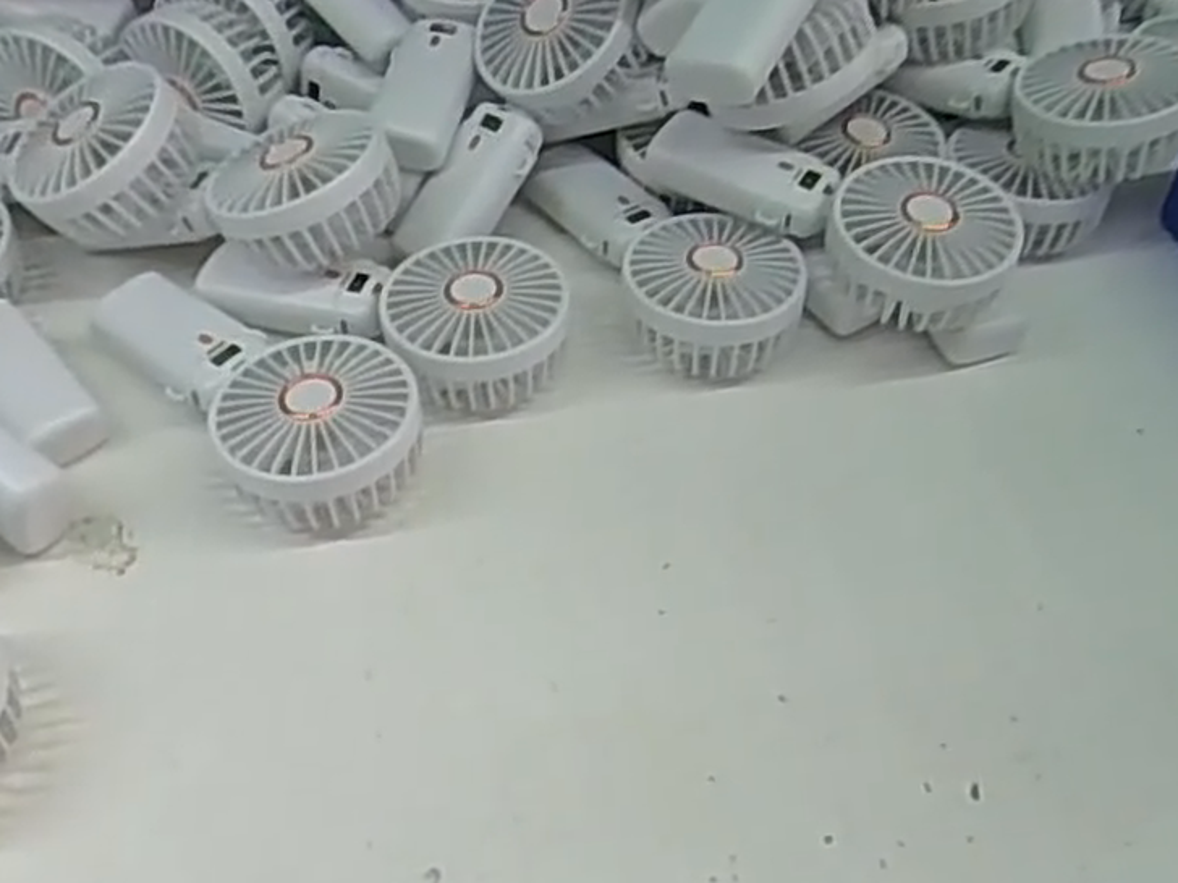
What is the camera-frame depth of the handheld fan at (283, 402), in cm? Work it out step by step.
Opposite edges: (93, 322), (422, 424)
Physical span across the line of sight ≈ 15.6 cm
Span in pixels = √((422 - 93)² + (424 - 322)²) = 344 px
Focal length ≈ 1200 px
Depth = focal length · physical span / span in pixels = 1200 · 15.6 / 344 = 54.4 cm
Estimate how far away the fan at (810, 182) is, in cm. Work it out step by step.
Opposite edges: (634, 178), (990, 180)
Physical span across the line of sight ≈ 17.4 cm
Span in pixels = √((990 - 634)² + (180 - 178)²) = 356 px
Depth = focal length · physical span / span in pixels = 1200 · 17.4 / 356 = 58.7 cm
